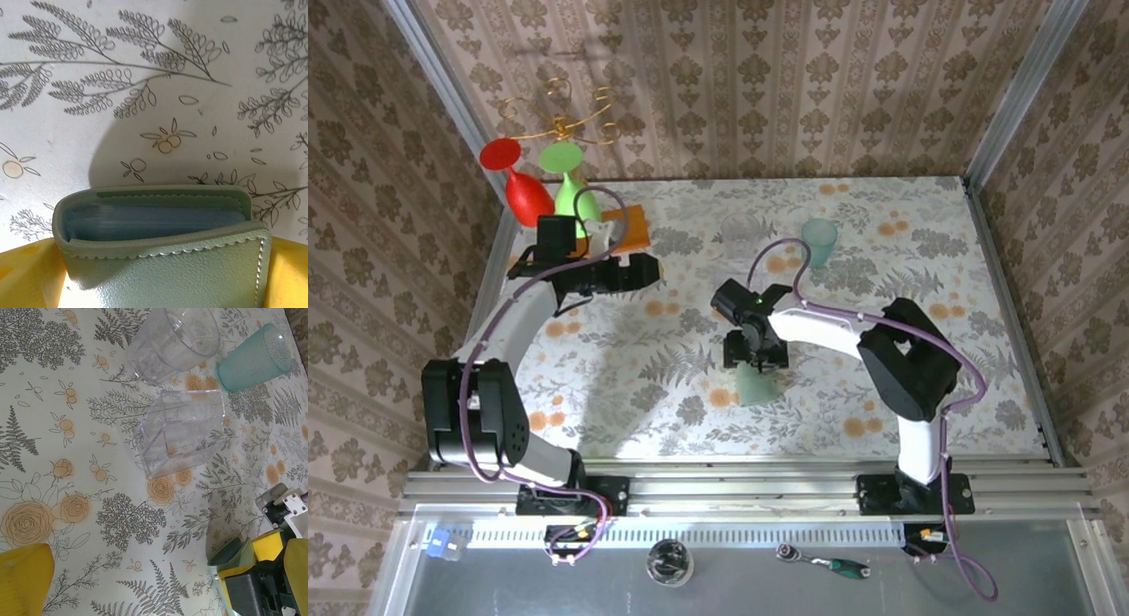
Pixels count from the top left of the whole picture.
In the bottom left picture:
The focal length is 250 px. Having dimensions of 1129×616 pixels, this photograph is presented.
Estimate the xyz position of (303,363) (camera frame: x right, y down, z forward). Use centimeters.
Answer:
(44.6, -29.3, 72.1)

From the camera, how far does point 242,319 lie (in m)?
0.52

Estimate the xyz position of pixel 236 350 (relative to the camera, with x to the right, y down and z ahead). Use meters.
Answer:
(0.129, -0.174, 0.384)

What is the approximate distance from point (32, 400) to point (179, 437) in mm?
179

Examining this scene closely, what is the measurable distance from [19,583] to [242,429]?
0.41 meters

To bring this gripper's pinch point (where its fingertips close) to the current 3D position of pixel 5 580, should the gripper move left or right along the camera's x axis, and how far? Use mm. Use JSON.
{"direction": "left", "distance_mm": 47}

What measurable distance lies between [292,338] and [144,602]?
2.483 feet

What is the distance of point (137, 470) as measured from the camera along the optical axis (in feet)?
0.95

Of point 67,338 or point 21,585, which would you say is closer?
point 21,585

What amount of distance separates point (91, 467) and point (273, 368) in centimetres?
28.5

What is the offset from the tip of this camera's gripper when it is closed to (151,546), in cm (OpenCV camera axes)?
(-0.8, 6.0, 18.5)

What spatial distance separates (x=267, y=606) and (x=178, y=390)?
0.927ft

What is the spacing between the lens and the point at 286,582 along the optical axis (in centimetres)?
23.3

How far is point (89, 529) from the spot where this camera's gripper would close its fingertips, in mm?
168

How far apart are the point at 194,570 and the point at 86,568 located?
0.14 meters

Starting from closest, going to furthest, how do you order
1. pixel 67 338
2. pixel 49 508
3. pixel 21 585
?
pixel 21 585
pixel 49 508
pixel 67 338

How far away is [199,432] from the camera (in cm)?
36.0

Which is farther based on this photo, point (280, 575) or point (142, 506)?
point (142, 506)

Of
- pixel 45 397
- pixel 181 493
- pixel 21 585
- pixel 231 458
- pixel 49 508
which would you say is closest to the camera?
pixel 21 585

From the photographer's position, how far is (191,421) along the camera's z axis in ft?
1.15

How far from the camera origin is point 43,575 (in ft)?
0.30

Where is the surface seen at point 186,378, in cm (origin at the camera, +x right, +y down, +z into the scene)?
(4.9, -12.7, 37.6)

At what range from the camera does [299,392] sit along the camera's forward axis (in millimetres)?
619

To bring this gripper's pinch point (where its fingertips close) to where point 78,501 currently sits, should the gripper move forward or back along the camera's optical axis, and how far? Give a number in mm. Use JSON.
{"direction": "forward", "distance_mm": 150}

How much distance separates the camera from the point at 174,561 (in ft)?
0.96

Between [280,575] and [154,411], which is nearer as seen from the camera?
[280,575]

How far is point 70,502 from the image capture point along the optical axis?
0.786 ft
